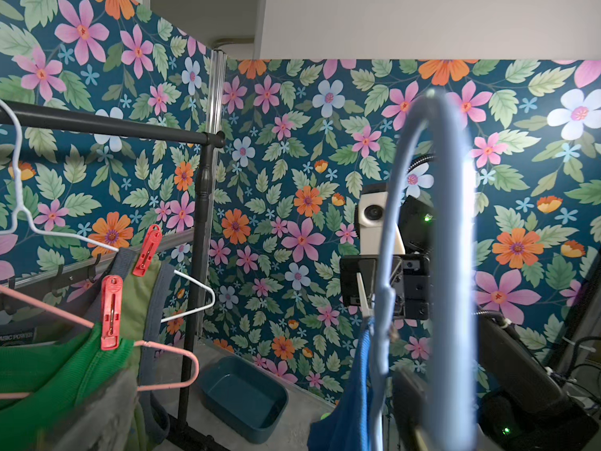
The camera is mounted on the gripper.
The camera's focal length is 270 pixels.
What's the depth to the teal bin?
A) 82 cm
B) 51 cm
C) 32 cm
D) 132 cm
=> A) 82 cm
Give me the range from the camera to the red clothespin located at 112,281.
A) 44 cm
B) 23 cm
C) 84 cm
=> B) 23 cm
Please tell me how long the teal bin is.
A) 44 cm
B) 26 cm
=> B) 26 cm
